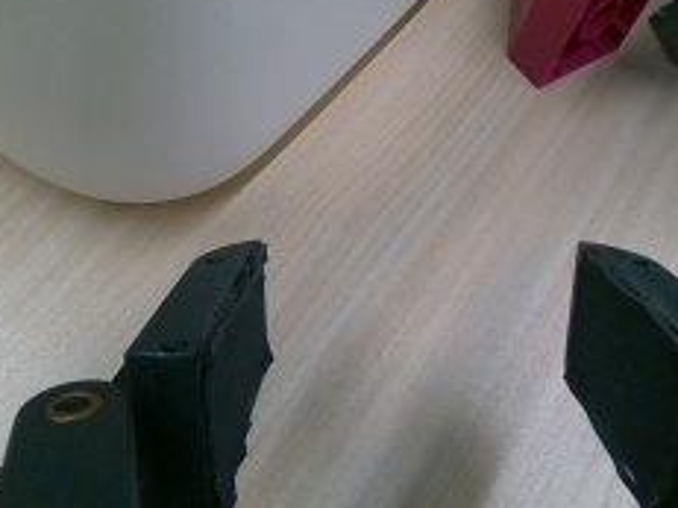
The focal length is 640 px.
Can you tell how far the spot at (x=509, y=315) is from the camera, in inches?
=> From the viewpoint of this photo, the spot at (x=509, y=315) is 5.3 in away.
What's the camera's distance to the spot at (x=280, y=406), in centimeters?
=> The distance from the camera to the spot at (x=280, y=406) is 12.1 cm.
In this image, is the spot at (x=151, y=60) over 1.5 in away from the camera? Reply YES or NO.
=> YES
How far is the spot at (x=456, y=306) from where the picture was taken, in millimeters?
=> The spot at (x=456, y=306) lies at roughly 134 mm from the camera.
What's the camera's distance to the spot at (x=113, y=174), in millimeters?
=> The estimated depth of the spot at (x=113, y=174) from the camera is 115 mm.
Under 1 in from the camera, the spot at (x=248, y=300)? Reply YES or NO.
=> NO
